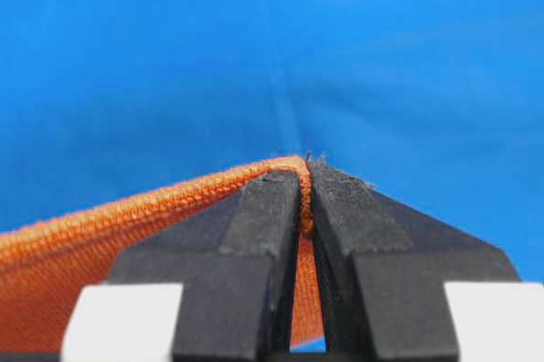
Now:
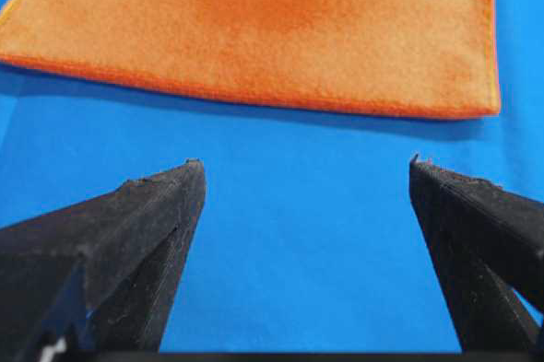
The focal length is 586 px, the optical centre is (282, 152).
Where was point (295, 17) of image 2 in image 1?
out of view
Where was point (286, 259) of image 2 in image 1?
out of view
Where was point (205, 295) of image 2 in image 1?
out of view
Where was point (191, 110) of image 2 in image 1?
out of view
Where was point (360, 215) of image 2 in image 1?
out of view
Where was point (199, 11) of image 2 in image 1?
out of view
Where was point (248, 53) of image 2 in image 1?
out of view
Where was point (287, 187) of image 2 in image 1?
out of view
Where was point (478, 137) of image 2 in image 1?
out of view
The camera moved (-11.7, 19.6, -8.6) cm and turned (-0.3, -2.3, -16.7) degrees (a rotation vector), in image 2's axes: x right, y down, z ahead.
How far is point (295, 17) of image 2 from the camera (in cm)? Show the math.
Match in image 1: out of view, so can't triangulate
Depth ≈ 36.3 cm
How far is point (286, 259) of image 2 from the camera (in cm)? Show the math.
Match in image 1: out of view, so can't triangulate
Depth ≈ 30.7 cm
